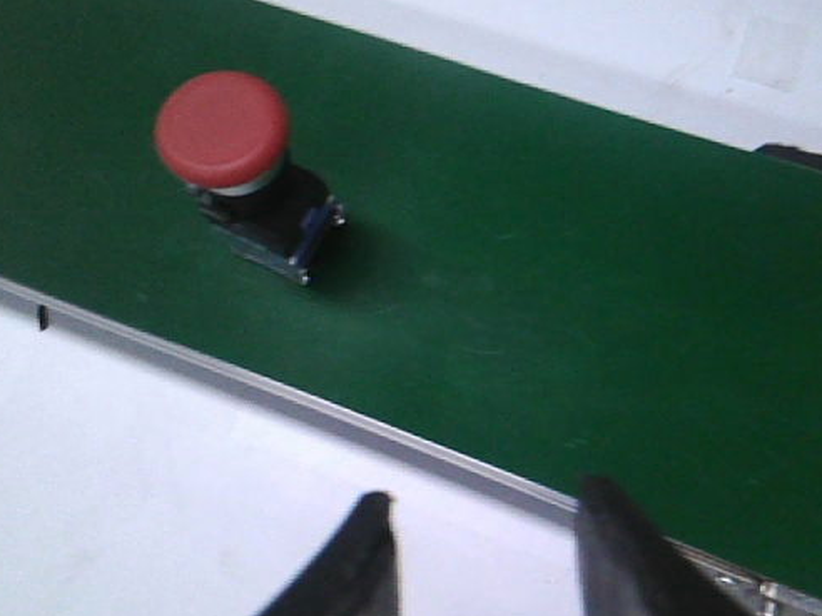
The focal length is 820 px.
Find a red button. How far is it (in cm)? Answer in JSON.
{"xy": [223, 126], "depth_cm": 22.7}
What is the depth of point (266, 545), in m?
0.34
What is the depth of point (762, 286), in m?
0.29
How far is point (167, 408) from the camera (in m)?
0.36
